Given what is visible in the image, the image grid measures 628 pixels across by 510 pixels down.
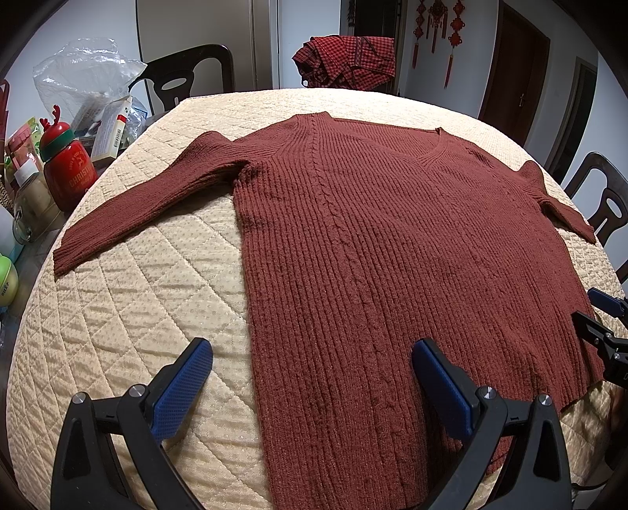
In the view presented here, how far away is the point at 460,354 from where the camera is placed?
9.9cm

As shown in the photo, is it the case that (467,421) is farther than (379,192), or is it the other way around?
(379,192)

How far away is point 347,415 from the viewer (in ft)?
0.282

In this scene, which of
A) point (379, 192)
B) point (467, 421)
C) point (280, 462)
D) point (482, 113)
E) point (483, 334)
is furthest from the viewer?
point (482, 113)

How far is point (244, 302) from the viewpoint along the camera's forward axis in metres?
0.127

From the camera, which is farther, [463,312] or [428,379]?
[463,312]

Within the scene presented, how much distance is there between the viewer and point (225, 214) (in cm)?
17.2

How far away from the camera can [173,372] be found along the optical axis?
78 mm

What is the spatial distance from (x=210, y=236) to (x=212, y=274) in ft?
0.111

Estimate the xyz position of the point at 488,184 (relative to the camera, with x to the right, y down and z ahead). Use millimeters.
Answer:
(195, -91, 198)

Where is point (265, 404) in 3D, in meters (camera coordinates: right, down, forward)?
(-0.019, 0.060, 0.092)

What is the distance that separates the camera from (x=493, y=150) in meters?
0.316

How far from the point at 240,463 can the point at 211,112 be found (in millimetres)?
510

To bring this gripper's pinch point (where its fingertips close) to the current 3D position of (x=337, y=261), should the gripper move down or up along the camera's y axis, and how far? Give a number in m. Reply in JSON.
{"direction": "up", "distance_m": 0.038}

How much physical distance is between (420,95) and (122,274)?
3.336 meters

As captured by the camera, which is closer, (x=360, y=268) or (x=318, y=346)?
(x=318, y=346)

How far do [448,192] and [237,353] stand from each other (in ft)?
0.667

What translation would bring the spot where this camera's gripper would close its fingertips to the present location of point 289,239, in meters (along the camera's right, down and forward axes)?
(-0.012, -0.051, 0.013)

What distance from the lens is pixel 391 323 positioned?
114 millimetres

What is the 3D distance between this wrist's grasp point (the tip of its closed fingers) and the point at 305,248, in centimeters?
4.7

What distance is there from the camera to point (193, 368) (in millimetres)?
88

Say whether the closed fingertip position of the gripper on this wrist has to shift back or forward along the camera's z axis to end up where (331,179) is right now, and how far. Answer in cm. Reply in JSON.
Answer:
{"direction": "forward", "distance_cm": 5.1}

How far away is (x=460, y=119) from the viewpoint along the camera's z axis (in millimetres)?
419

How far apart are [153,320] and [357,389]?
115mm

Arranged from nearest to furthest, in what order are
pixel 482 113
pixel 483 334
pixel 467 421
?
pixel 467 421, pixel 483 334, pixel 482 113

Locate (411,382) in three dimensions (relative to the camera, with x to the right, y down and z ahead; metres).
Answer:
(0.046, 0.052, 0.094)

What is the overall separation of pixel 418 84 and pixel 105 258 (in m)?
3.391
